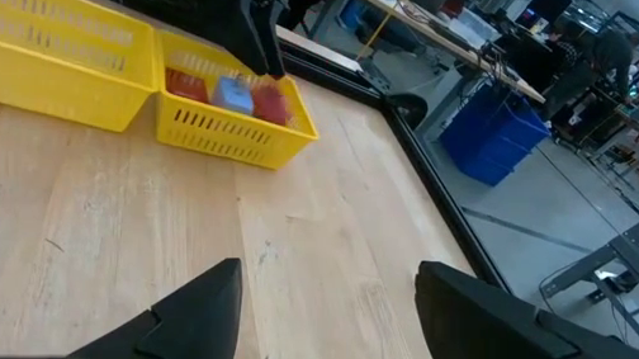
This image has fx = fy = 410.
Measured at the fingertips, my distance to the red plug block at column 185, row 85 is 13.8 in.
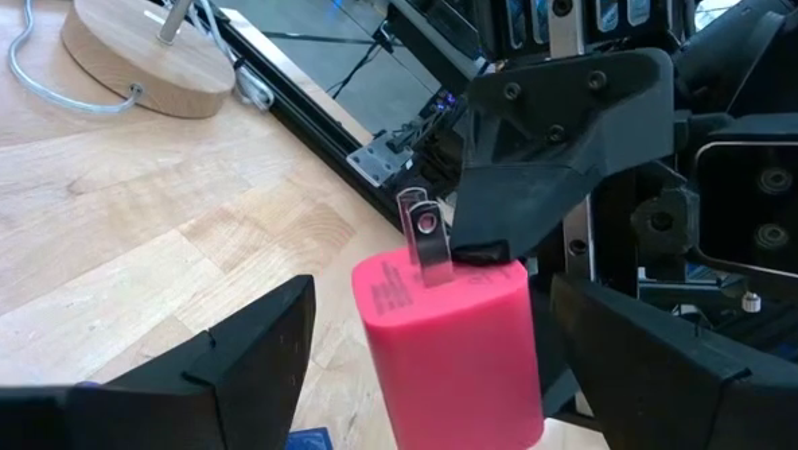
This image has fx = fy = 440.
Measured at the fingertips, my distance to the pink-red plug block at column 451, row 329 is 1.1 in.
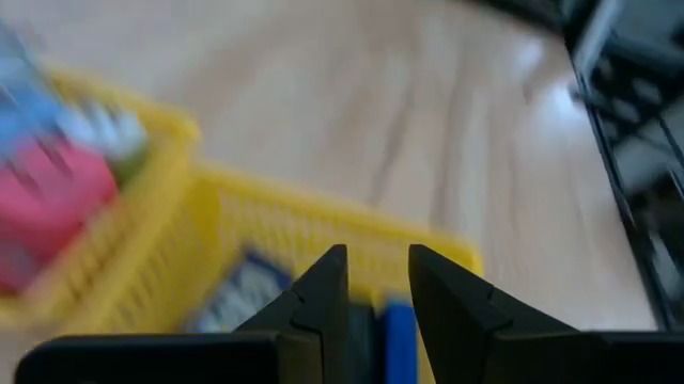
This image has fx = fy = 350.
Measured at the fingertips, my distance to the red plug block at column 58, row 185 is 4.9 in.
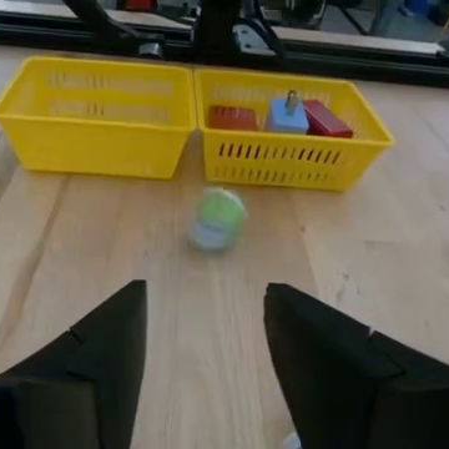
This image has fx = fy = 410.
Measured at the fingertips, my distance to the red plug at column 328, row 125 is 10.8 in.
